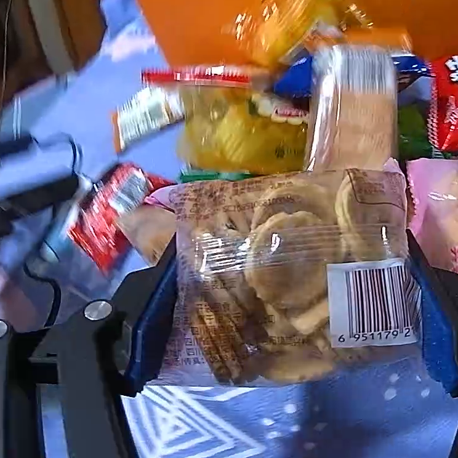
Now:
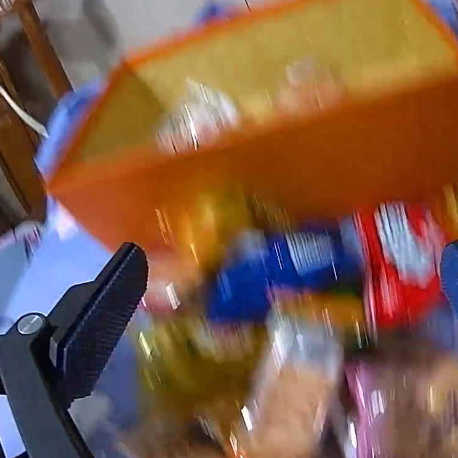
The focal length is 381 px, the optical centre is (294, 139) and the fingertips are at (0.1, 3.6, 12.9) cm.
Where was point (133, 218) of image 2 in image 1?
[209, 19]
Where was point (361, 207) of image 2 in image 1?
[434, 55]
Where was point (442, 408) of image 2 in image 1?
out of view
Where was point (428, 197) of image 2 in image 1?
out of view
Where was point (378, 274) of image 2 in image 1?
[445, 102]
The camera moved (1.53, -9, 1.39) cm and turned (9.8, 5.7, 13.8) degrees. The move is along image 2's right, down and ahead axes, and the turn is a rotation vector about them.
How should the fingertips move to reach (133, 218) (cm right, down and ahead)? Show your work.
Match in image 1: (209, 19)
Lens distortion: too large to triangulate
Depth by eye: about 28.6 cm
Right of the camera: about -13.1 cm
Down from the camera: about 6.5 cm
From the fingertips = (right, down, depth) - fingertips = (-13.1, 6.5, 28.6) - (0.1, 3.6, 12.9) = (-13.2, 2.9, 15.7) cm
Would the fingertips close on that exact spot? no
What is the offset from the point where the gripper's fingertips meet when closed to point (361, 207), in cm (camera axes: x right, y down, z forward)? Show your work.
Match in image 1: (434, 55)
Lens distortion: too large to triangulate
Depth by eye: about 27.3 cm
Right of the camera: about 4.9 cm
Down from the camera: about 5.0 cm
From the fingertips = (right, down, depth) - fingertips = (4.9, 5.0, 27.3) - (0.1, 3.6, 12.9) = (4.8, 1.4, 14.4) cm
Would the fingertips close on that exact spot? no
